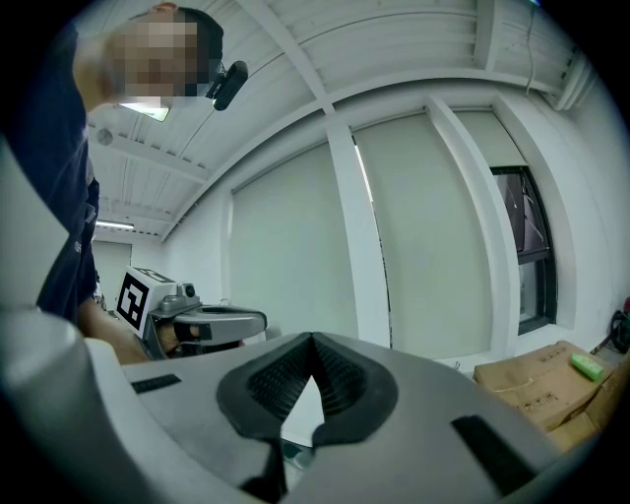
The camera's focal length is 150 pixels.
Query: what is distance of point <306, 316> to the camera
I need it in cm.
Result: Roughly 119.7 cm.
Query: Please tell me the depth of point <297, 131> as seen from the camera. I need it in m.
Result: 1.219 m.
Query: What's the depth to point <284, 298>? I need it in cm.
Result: Looks like 130.3 cm.
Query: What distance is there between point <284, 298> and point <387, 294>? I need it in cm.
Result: They're about 85.5 cm apart.
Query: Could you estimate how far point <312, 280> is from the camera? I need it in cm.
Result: It's roughly 120.4 cm from the lens.
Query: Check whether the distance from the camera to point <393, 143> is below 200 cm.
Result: yes
